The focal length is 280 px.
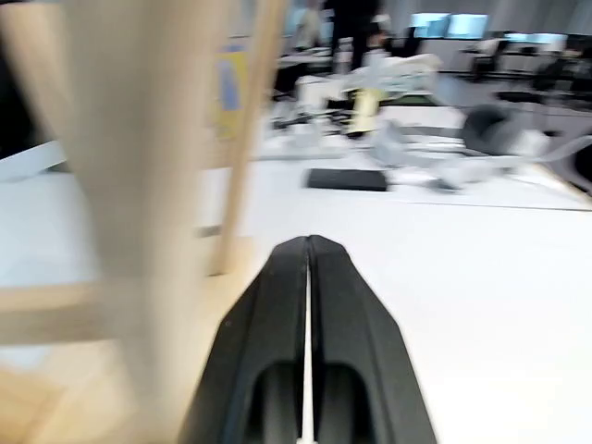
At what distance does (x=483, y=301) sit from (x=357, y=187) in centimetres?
27.4

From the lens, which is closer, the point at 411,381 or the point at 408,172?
the point at 411,381

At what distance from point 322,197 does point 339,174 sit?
3.46 inches

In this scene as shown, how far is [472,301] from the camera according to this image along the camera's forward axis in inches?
11.06

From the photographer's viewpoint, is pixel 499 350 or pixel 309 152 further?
pixel 309 152

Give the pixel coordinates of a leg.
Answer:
[139,186]

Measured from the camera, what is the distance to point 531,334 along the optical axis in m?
0.248

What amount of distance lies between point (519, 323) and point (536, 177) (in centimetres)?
42.6

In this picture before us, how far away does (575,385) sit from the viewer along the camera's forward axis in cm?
20.9

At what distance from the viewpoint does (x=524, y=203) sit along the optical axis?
45.0 cm

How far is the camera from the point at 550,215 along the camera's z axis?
1.366 ft

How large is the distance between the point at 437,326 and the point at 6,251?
0.504 meters

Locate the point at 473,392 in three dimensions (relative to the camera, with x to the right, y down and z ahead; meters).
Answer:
(0.127, 0.117, 0.208)

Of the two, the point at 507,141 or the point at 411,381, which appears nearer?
the point at 411,381

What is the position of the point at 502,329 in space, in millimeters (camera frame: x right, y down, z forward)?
(181, 86, 253)

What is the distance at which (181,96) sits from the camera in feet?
0.242

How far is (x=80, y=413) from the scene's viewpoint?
7.22 inches

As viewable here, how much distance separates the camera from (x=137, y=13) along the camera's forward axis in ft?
0.198
